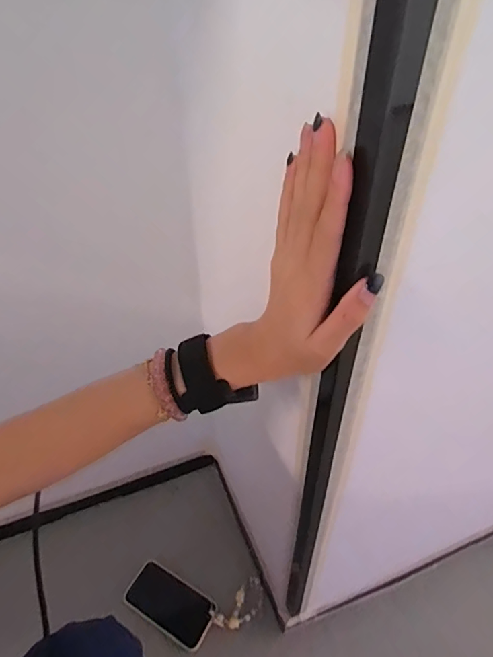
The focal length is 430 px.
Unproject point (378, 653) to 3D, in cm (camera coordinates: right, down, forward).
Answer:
(19.9, 48.9, 66.7)

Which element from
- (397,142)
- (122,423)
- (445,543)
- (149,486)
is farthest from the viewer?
(149,486)

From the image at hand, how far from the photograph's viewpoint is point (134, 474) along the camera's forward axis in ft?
2.782

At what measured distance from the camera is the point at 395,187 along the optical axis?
217 mm

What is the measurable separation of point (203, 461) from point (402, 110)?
0.822 meters

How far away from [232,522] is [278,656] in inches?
8.13

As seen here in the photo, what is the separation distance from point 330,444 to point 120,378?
18.4 centimetres

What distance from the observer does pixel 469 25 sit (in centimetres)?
17.9

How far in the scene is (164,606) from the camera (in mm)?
729

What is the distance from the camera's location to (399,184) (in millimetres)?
216

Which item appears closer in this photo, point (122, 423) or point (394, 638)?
point (122, 423)

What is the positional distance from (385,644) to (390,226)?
2.320 ft

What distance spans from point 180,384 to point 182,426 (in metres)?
0.572

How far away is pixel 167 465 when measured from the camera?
0.859 m

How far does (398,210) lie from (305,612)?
2.202 feet

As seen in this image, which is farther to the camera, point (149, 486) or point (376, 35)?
point (149, 486)

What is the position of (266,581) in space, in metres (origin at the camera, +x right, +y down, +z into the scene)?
(0.034, 0.423, 0.741)

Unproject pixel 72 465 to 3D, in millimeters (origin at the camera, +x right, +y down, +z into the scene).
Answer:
(-126, 99, 324)

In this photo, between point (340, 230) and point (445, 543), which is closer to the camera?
point (340, 230)

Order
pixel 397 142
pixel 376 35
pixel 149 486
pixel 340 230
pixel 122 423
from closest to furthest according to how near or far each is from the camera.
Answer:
1. pixel 376 35
2. pixel 397 142
3. pixel 340 230
4. pixel 122 423
5. pixel 149 486

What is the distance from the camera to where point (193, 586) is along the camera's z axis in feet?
2.433

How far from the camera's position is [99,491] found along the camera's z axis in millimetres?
836

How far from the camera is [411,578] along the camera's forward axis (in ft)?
2.479
